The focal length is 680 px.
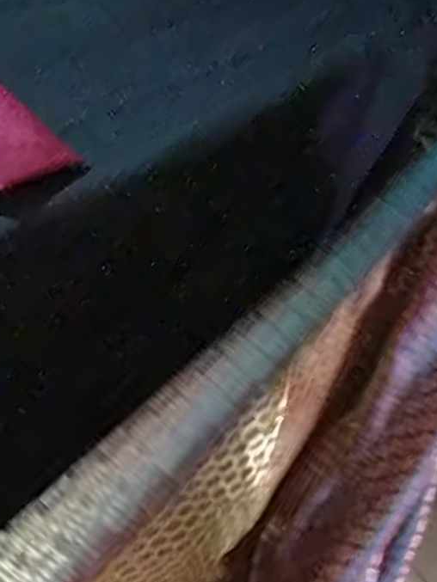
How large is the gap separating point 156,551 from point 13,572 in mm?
373

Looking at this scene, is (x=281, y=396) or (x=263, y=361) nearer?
(x=263, y=361)

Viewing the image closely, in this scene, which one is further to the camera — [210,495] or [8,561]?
[210,495]

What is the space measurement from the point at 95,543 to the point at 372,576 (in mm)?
645

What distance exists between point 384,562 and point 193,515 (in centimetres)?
33.3

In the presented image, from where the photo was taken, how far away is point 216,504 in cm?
71.2

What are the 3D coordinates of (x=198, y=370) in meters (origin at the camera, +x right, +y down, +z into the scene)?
(-0.011, 0.046, 0.418)

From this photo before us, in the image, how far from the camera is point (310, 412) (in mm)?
716

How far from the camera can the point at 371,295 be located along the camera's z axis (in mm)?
700

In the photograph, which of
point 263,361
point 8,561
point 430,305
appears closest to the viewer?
point 8,561

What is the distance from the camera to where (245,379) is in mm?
407

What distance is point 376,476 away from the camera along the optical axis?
2.667ft

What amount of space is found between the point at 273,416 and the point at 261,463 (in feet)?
0.218

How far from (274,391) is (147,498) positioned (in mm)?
298

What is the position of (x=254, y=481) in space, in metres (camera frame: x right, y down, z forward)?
(0.039, 0.191, 0.729)

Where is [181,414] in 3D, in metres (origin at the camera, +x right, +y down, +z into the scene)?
(-0.019, 0.066, 0.390)

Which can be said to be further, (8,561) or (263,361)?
(263,361)

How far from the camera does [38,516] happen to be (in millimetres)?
373

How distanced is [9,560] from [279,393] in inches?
13.41

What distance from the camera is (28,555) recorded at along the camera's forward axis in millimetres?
356

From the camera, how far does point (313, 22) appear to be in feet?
3.000

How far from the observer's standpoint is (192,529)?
2.328 ft

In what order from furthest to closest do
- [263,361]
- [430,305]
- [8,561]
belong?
[430,305]
[263,361]
[8,561]
